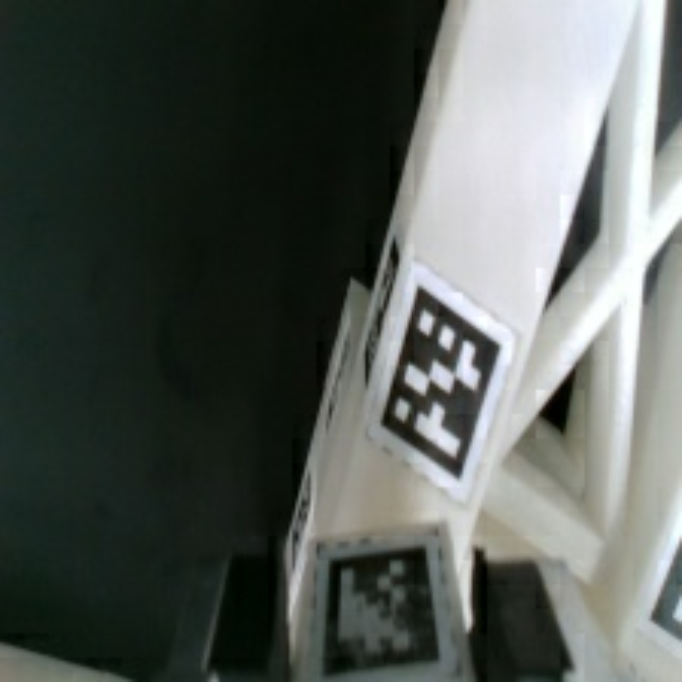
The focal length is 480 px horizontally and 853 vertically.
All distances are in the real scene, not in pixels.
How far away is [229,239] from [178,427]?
55mm

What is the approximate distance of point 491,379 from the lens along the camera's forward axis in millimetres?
110

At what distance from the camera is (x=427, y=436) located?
11.3 centimetres

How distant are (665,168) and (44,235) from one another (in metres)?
0.222

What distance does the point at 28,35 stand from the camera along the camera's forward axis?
0.190m

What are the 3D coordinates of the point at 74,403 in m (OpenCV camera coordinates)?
(-0.121, 0.017, 0.216)

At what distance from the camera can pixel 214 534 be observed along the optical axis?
8.90 inches

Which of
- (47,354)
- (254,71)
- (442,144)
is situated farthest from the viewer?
(47,354)

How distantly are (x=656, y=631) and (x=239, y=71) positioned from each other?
172 millimetres

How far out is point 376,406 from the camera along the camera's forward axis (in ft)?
0.368

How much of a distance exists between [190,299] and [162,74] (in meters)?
0.052

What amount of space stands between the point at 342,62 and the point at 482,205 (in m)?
0.102

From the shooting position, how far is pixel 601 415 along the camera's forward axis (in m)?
0.126

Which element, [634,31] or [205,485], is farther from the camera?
[205,485]

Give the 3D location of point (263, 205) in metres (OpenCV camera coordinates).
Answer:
(-0.034, -0.030, 0.200)

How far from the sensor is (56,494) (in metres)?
0.224

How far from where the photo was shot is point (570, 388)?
0.655 ft

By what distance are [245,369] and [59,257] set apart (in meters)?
0.082

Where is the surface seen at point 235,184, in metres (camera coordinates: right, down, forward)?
(-0.045, -0.035, 0.199)

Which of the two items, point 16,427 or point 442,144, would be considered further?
point 16,427

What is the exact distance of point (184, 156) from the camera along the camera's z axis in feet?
0.648

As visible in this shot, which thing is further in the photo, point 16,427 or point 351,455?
point 16,427

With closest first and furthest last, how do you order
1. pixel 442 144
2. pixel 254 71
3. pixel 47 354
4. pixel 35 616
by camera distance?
pixel 442 144 → pixel 254 71 → pixel 47 354 → pixel 35 616
